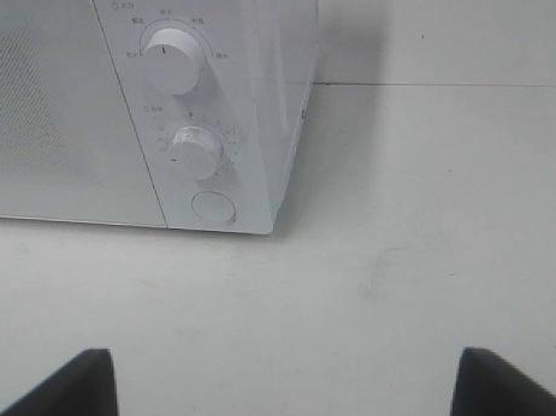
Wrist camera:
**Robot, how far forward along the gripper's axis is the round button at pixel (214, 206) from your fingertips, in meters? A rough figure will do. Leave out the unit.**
0.36

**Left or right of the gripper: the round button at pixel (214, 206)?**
left

